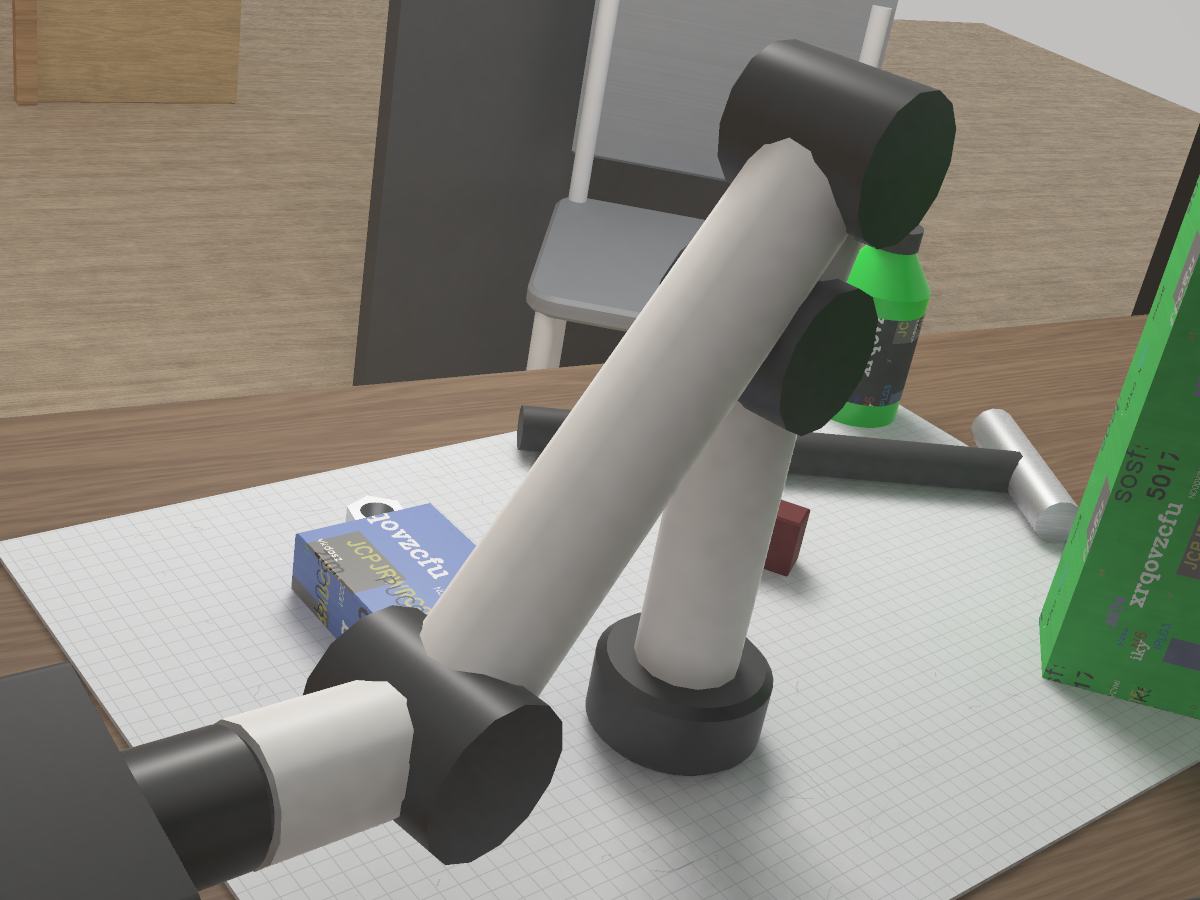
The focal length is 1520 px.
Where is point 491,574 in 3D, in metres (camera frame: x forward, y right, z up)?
(0.475, -0.034, -0.039)

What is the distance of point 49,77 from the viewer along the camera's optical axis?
3677 mm

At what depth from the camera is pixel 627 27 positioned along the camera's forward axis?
7.155 ft

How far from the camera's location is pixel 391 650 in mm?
469

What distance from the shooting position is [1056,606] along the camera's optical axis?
2.392ft

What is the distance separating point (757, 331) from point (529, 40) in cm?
184.6

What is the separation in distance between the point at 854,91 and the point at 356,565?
0.294 m

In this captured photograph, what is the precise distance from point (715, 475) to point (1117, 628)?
0.248 m

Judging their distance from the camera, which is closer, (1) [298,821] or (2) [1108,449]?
(1) [298,821]

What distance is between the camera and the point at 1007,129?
5.033m

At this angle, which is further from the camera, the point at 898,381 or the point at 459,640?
the point at 898,381

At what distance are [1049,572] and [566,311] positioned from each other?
1208 mm

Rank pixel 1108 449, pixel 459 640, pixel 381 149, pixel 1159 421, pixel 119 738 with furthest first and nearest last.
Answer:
pixel 381 149 > pixel 1108 449 > pixel 1159 421 > pixel 119 738 > pixel 459 640

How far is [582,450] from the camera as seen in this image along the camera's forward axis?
48.6 centimetres

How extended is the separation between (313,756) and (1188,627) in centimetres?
43.8

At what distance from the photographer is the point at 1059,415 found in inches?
39.45

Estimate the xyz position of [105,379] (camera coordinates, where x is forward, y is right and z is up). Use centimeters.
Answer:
(253.0, -82.3, 11.7)

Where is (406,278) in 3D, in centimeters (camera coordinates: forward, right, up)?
(235.2, -29.9, 26.5)

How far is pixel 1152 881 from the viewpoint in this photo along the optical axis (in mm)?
610

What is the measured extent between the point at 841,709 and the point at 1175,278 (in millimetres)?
236

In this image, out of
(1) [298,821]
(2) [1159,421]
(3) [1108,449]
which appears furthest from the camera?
(3) [1108,449]

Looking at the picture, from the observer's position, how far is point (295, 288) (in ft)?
9.771
